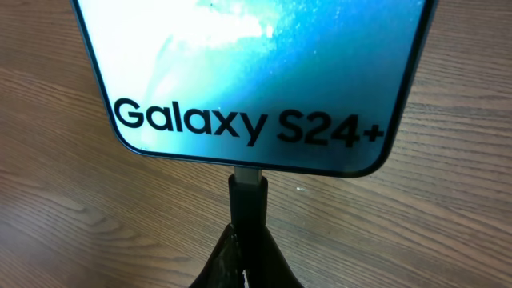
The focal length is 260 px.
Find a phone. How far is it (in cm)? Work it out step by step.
Position in the image: (260, 84)
Opposite edges: (100, 88), (409, 88)
Size in pixels = 409 - 100 = 309 px
Physical size ≈ 7.3 cm
Distance from the camera = focal length · physical size / size in pixels = 260 · 7.3 / 309 = 6.1 cm
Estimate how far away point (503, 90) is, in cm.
25.3
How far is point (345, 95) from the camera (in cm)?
5.8
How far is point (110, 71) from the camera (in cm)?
6.2
